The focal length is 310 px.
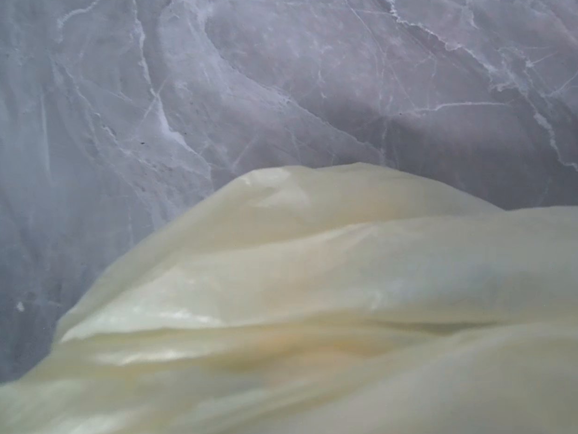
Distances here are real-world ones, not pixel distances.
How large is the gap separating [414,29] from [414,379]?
0.582 ft

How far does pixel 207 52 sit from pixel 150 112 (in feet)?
0.161

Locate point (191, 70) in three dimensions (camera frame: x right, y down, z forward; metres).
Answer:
(-0.059, -0.086, 0.200)

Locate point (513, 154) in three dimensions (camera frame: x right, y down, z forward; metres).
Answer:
(0.124, -0.032, 0.154)

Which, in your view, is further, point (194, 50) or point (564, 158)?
point (194, 50)

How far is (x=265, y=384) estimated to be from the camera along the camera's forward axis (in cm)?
10.3

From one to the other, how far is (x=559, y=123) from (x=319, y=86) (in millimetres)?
137

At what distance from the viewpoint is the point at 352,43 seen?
0.591 feet

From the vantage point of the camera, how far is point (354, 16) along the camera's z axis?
0.182 meters

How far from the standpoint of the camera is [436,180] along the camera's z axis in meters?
0.152

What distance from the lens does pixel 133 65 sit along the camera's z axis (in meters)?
0.210

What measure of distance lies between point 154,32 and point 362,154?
0.508 feet

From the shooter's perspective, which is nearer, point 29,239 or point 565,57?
point 565,57

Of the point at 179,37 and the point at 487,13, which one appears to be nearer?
the point at 487,13

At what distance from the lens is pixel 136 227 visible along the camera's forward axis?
0.643ft

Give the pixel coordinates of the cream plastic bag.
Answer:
(355, 330)

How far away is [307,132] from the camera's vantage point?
0.180m

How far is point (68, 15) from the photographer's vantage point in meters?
0.225
